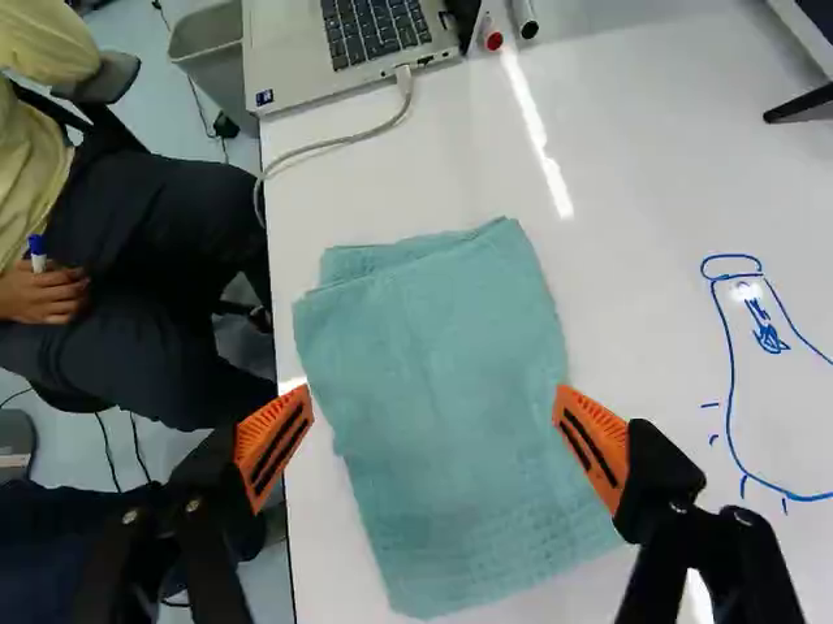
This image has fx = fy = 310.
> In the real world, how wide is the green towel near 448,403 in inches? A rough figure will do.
Around 7in.
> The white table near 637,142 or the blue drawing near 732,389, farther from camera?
The white table.
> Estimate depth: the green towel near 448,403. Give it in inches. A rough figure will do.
Around 8in.
